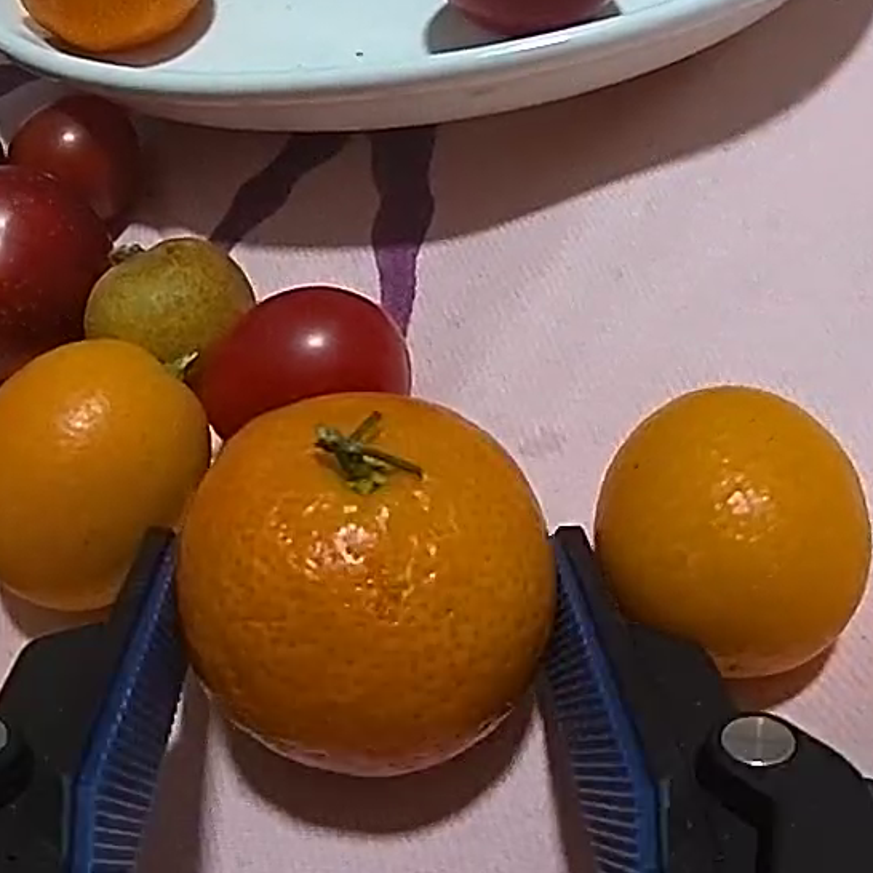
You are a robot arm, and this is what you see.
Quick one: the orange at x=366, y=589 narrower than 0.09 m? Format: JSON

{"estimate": true}

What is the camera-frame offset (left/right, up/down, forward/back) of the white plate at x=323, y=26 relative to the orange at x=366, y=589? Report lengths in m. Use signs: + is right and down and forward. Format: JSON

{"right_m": -0.011, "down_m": -0.094, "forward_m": 0.128}

